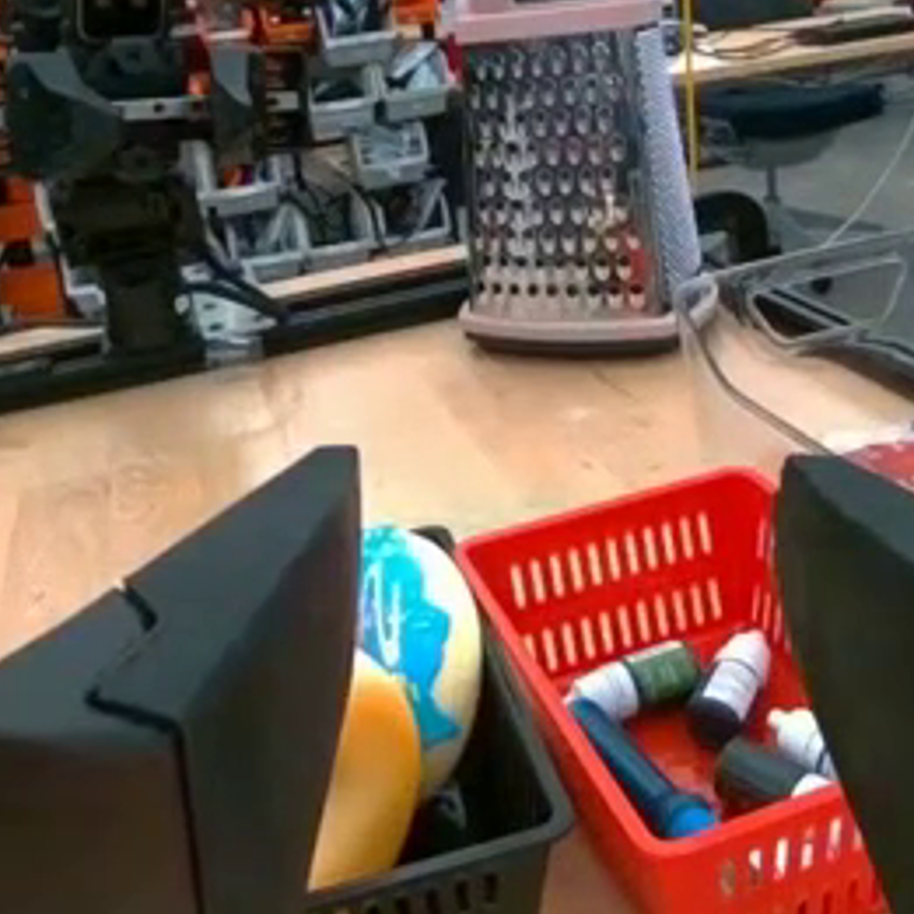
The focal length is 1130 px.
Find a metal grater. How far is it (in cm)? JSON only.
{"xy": [583, 225], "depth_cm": 66.5}
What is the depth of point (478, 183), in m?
0.690
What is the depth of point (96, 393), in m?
0.737
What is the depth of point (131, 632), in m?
0.068
